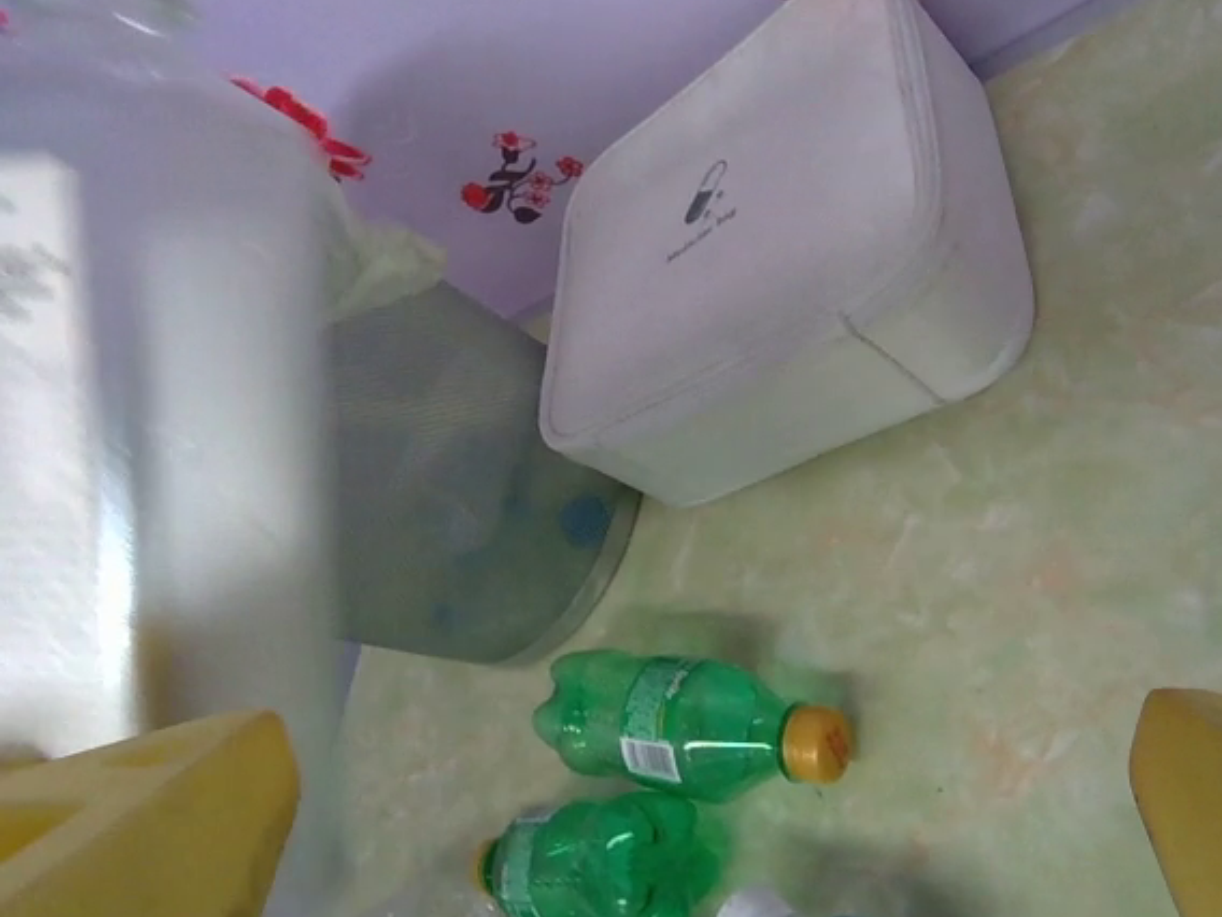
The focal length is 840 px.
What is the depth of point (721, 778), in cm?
35.4
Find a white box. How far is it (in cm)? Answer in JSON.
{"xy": [797, 274], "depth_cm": 36.7}
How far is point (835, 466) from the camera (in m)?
0.430
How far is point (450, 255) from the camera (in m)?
0.742
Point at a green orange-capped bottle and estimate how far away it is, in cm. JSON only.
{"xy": [691, 726], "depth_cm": 35.8}
